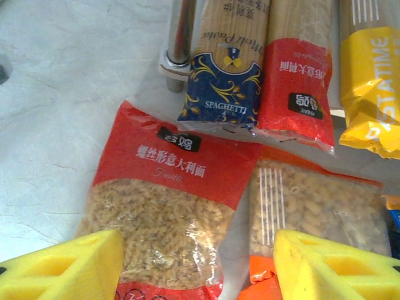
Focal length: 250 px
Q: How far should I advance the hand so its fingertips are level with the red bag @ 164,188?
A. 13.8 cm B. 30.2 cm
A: A. 13.8 cm
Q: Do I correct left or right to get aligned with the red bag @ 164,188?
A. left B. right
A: A. left
